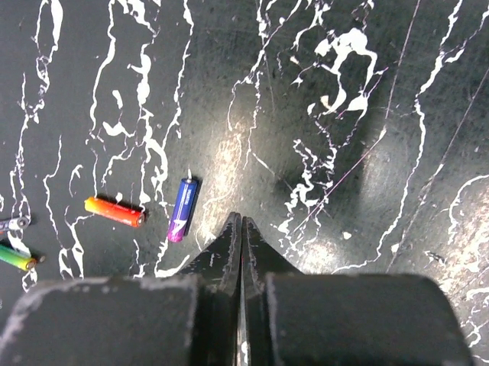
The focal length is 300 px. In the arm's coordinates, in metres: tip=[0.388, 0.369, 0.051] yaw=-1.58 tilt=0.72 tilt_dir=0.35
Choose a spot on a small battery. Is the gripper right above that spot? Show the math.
Small battery: at (133, 217)
Spot straight below the gripper: (262, 206)
Gap right in the picture ≈ -0.089 m
Gap up in the picture ≈ -0.013 m
Picture right, in the arm's axes = (cos(yaw), sin(yaw)) = (cos(-1.58), sin(-1.58)) = (-0.009, -1.000)
Picture up, in the arm's axes = (-sin(yaw), cos(yaw)) = (1.000, -0.009)
Move = gap right * picture right + gap up * picture up = -0.089 * (-0.009, -1.000) + (-0.013) * (1.000, -0.009) = (-0.012, 0.089) m
Target = tip + move = (0.388, 0.369) + (-0.012, 0.089) = (0.376, 0.458) m
Distance to move = sqrt((-0.012)^2 + 0.089^2) = 0.090 m
Lined up (within 0.02 m)? 0.090 >= 0.02, so no
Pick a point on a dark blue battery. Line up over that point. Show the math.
Dark blue battery: at (186, 196)
Spot straight below the gripper: (262, 206)
Gap right in the picture ≈ -0.047 m
Gap up in the picture ≈ 0.006 m
Picture right, in the arm's axes = (cos(yaw), sin(yaw)) = (cos(-1.58), sin(-1.58)) = (-0.009, -1.000)
Picture up, in the arm's axes = (-sin(yaw), cos(yaw)) = (1.000, -0.009)
Move = gap right * picture right + gap up * picture up = -0.047 * (-0.009, -1.000) + 0.006 * (1.000, -0.009) = (0.006, 0.047) m
Target = tip + move = (0.388, 0.369) + (0.006, 0.047) = (0.394, 0.416) m
Distance to move = sqrt(0.006^2 + 0.047^2) = 0.047 m
Already lined up (within 0.02 m)? 0.047 >= 0.02, so no
